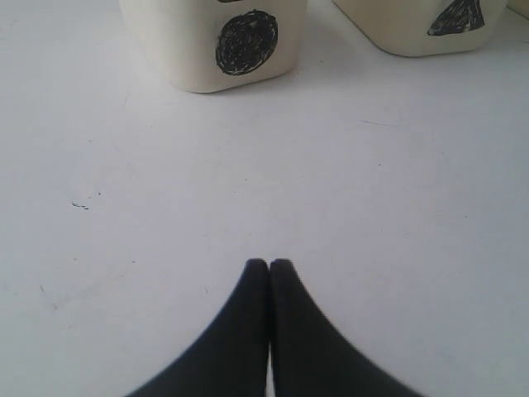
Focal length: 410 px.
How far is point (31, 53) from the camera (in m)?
0.464
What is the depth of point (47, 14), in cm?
54.0
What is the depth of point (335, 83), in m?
0.450
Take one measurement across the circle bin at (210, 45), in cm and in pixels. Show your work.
Physical size ~ 15.9 cm
Edges: (144, 46), (298, 46)
Apparent size = 298 - 144 = 154 px
